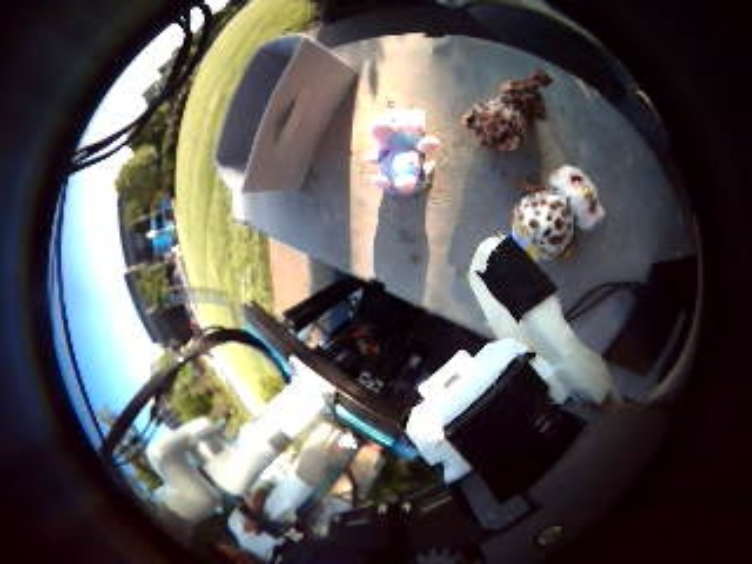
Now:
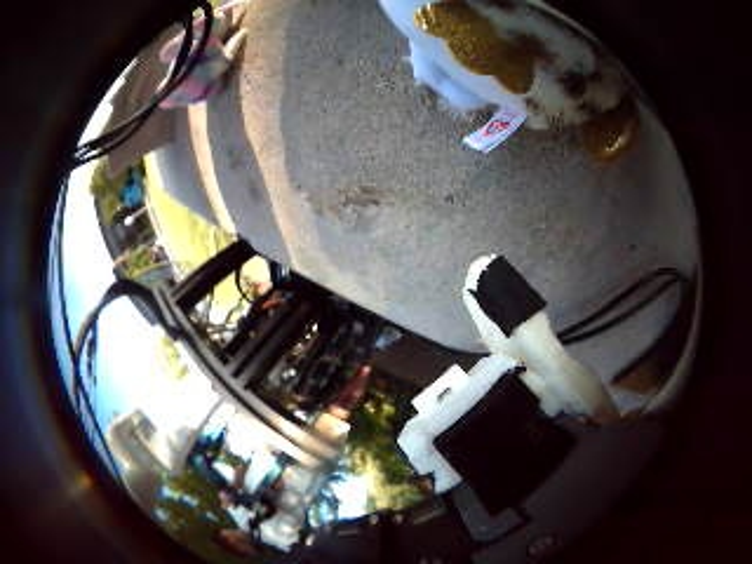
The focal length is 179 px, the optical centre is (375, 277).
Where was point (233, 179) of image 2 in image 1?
[398, 248]
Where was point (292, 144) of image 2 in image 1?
[457, 246]
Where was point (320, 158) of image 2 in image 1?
[469, 255]
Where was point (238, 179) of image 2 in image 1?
[404, 249]
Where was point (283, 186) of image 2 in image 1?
[442, 261]
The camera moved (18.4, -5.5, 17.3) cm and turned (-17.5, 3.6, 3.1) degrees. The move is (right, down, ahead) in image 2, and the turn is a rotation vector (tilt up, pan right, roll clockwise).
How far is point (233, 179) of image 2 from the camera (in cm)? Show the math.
Same point in image 1: (398, 248)
Lens distortion: too large to triangulate
Depth by eye ≈ 15.6 cm
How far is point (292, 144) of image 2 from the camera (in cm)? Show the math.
Same point in image 1: (457, 246)
Lens distortion: too large to triangulate
Depth by eye ≈ 10.6 cm
